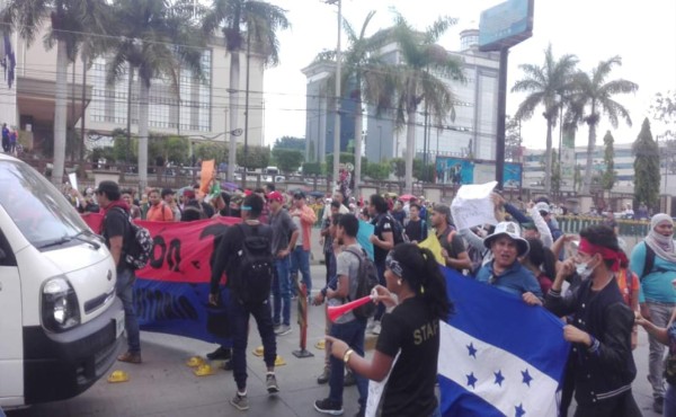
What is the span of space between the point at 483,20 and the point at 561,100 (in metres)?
32.0

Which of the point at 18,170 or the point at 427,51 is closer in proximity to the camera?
the point at 18,170

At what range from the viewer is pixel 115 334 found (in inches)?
195

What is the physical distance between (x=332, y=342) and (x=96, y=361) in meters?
2.13

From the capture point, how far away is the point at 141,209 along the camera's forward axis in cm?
1480

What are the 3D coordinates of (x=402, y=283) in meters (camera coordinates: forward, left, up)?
(3.26, -0.34, -0.40)

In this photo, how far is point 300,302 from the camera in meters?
6.22

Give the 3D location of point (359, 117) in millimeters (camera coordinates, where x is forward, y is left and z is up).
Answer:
(37875, -1349, 5568)

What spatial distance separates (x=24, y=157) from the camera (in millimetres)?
29422

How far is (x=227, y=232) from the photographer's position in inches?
219

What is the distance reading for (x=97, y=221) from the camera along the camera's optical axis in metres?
7.43

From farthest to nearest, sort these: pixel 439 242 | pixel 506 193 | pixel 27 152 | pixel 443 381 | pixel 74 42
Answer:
pixel 506 193 → pixel 27 152 → pixel 74 42 → pixel 439 242 → pixel 443 381

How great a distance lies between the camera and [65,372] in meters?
4.21

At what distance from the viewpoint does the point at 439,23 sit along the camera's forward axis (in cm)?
3675

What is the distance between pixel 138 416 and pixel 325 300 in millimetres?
1869

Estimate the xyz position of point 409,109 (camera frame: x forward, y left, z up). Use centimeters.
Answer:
(3797, -440, 607)

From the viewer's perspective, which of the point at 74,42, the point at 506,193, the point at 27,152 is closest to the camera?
the point at 74,42

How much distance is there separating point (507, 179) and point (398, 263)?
51465mm

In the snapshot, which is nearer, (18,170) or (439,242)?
(18,170)

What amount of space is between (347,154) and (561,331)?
55577 millimetres

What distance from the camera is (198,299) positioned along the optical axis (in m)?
6.75

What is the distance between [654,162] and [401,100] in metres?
27.4

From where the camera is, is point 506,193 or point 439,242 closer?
point 439,242
